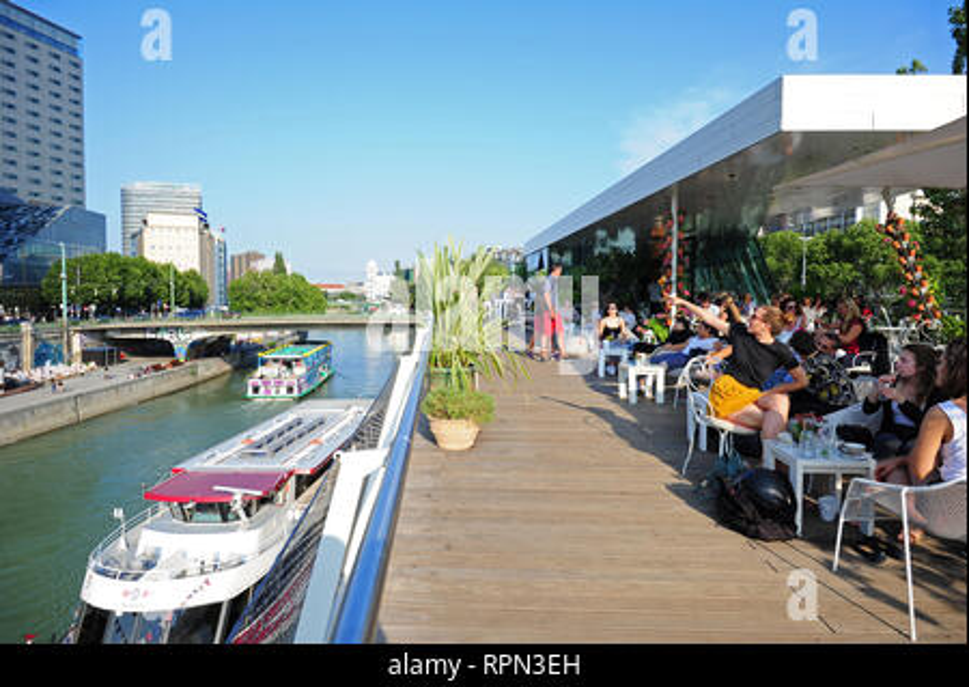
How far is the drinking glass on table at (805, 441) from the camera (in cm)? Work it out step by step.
Opposite edges: (807, 429), (805, 457)
Actual size ≈ 16.2 cm
Size in the image = √((807 − 805)² + (457 − 429)²) = 28 px
Focal length ≈ 590 px
Distance from the camera = focal length × actual size / size in the image = 590 × 16.2 / 28 = 341.4 cm
